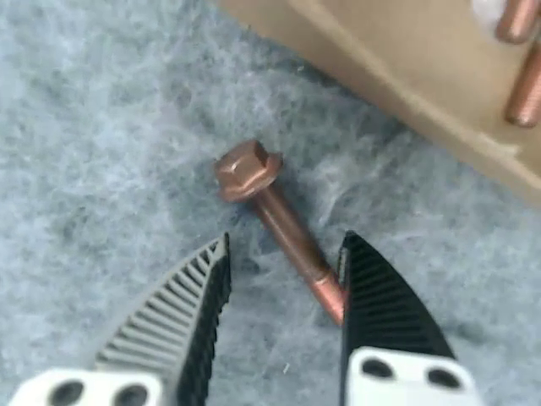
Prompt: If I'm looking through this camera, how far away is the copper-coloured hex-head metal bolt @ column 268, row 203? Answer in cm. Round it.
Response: Roughly 11 centimetres.

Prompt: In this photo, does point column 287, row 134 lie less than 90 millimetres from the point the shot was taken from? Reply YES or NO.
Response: NO.

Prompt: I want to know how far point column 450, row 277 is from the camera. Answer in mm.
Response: The depth is 139 millimetres.

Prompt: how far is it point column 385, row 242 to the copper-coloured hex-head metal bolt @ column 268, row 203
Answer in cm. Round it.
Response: About 5 centimetres apart.

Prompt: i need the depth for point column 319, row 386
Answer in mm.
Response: Somewhere near 138 millimetres.

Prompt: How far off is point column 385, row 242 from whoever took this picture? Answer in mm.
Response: That's 131 millimetres.

